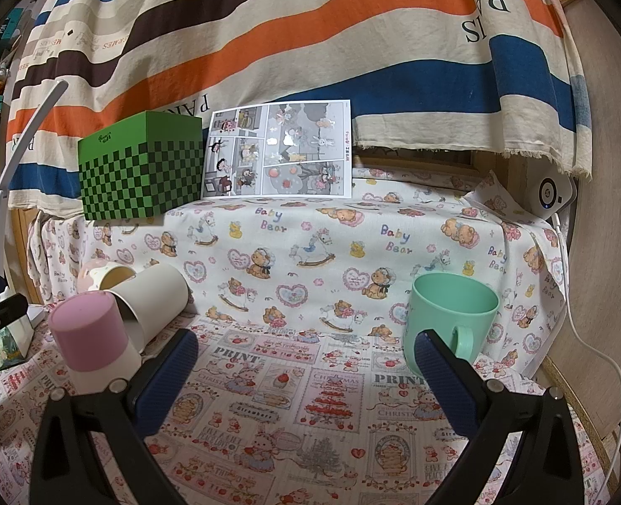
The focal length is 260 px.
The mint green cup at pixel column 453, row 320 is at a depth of 0.176 m.
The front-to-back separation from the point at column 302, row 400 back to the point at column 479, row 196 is 0.096 m.
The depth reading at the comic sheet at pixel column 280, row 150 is 0.347 m.
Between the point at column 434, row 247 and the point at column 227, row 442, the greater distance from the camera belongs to the point at column 434, row 247.
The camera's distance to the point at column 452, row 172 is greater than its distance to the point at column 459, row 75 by 0.133 m.
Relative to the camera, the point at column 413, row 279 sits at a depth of 0.260 m.
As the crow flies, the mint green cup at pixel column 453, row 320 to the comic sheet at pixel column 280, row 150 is 0.306 m.
